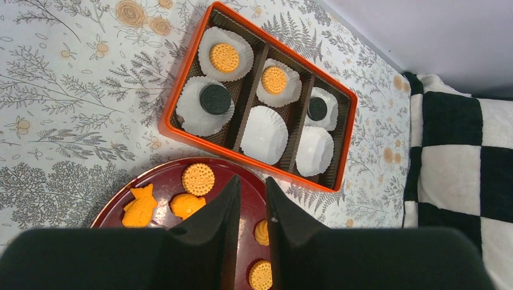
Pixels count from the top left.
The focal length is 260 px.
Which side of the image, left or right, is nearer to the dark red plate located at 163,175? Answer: Left.
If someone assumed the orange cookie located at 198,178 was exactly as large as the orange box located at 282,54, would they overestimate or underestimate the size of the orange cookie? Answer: Overestimate.
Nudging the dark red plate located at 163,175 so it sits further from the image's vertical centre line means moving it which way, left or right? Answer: Left.
